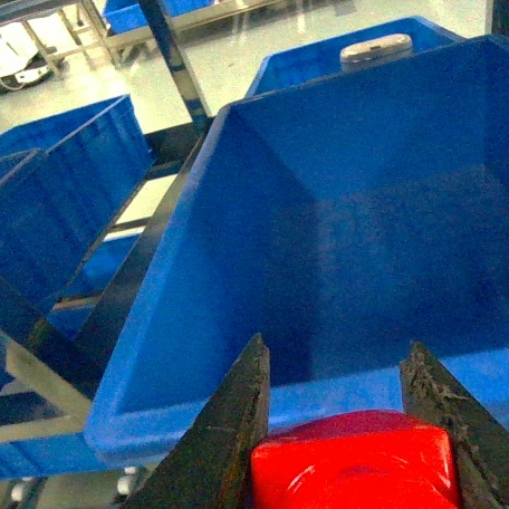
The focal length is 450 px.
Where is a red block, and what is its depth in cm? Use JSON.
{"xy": [353, 464], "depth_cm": 6.8}
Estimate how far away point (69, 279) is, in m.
0.680
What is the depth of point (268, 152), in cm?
62.1
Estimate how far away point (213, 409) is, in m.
0.073
